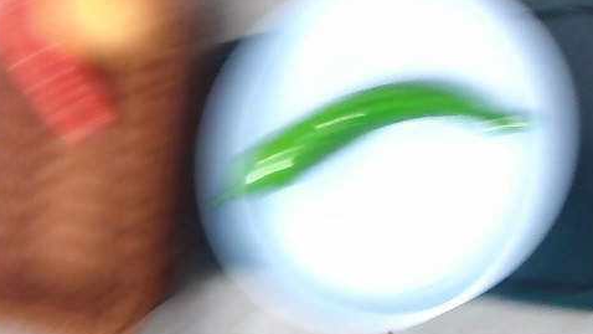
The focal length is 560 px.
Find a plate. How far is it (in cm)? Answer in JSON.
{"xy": [405, 255], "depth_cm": 31.5}
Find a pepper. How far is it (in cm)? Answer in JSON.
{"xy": [352, 129], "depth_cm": 31.3}
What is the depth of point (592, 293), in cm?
27.3
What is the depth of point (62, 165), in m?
0.449
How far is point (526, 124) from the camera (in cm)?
28.2
